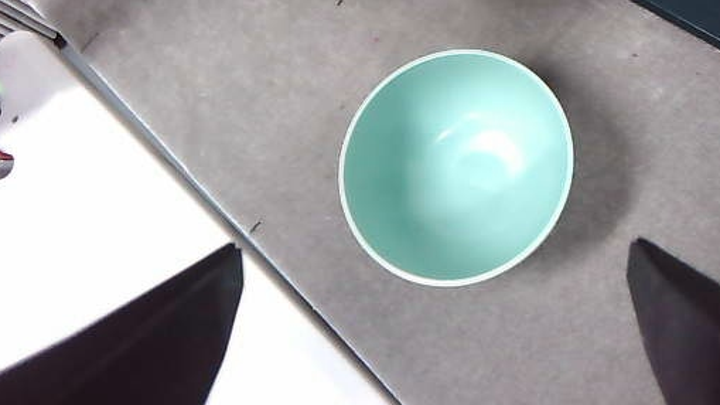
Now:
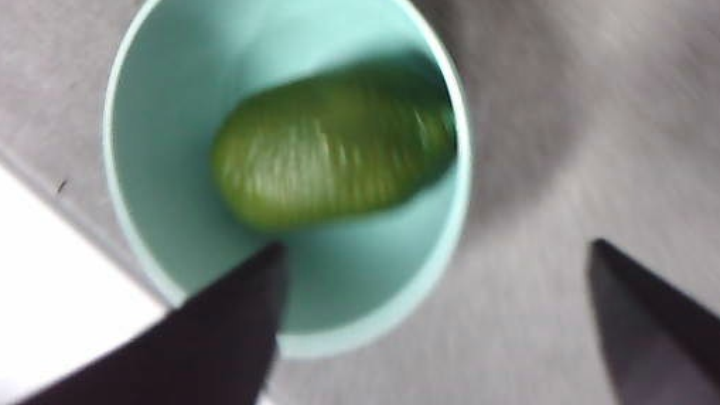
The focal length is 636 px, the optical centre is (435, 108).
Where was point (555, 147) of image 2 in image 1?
[616, 205]
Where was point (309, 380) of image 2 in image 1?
[420, 380]
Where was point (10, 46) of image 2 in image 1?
[243, 130]
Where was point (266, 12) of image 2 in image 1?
[439, 104]
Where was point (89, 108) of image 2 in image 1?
[290, 172]
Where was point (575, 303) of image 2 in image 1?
[629, 316]
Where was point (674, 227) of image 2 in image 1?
[698, 260]
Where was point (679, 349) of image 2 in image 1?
on the gripper
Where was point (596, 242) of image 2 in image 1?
on the gripper
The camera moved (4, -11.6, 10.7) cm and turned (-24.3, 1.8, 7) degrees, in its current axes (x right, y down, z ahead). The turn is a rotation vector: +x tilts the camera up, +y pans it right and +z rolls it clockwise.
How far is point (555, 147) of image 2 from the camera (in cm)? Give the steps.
In image 1: (616, 205)
Lens distortion: small
Corrected for the turn = (616, 205) rotated by (24.3, -1.8, -7) degrees = (594, -92)
Disparity in y = -92 − 147 = -239 px
Pixels from centre = -92 − 108 = -200 px
Depth = (focal length × move down − pixels from centre × move ahead) ÷ disparity = (636 × (-11.6) − (-200) × 10.7) ÷ (-239) = (-7377.6 − (-2140)) ÷ (-239) = -5237.6 ÷ (-239) = 21.9 cm
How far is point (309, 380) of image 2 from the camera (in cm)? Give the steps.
In image 1: (420, 380)
Lens distortion: small
Corrected for the turn = (420, 380) rotated by (24.3, -1.8, -7) degrees = (417, 97)
Disparity in y = 97 − 380 = -283 px
Pixels from centre = 97 − 108 = -11 px
Depth = (focal length × move down − pixels from centre × move ahead) ÷ disparity = (636 × (-11.6) − (-11) × 10.7) ÷ (-283) = (-7377.6 − (-117.7)) ÷ (-283) = -7259.9 ÷ (-283) = 25.7 cm
